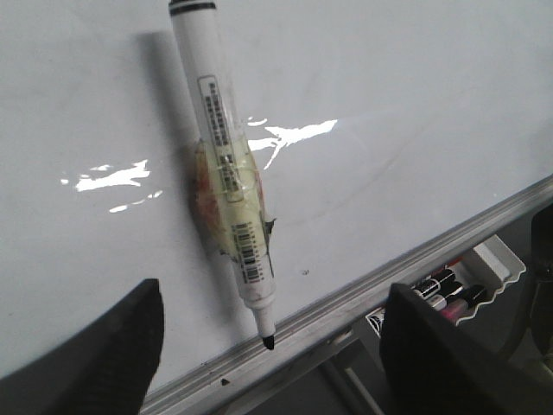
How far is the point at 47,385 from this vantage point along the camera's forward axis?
67 millimetres

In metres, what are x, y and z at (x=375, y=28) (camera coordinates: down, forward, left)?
(-0.082, 0.217, -0.050)

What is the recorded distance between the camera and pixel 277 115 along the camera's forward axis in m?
0.181

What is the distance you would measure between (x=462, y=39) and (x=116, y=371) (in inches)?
10.92

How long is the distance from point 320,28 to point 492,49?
17.3 centimetres

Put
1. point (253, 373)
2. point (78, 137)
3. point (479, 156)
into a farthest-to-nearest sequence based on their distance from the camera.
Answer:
point (479, 156) > point (253, 373) > point (78, 137)

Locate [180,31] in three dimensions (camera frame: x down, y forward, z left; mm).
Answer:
(-51, 138, 31)

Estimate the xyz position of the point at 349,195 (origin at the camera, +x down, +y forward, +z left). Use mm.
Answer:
(3, 214, -36)

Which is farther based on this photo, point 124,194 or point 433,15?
point 433,15

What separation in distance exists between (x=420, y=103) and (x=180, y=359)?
0.187 meters

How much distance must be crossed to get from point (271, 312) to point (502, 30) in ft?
0.884

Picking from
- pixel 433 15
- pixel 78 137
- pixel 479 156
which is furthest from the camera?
pixel 479 156

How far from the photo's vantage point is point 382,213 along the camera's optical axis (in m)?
0.233

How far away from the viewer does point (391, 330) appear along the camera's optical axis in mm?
107

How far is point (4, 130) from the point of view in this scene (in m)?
0.123

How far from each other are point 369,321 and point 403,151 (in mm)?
216

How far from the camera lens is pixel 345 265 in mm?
216

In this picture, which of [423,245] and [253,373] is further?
[423,245]

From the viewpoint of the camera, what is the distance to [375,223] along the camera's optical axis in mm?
229

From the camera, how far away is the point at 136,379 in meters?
0.092

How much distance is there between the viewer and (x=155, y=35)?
0.148 metres

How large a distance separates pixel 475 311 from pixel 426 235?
0.800 ft

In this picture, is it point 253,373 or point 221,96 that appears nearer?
point 221,96
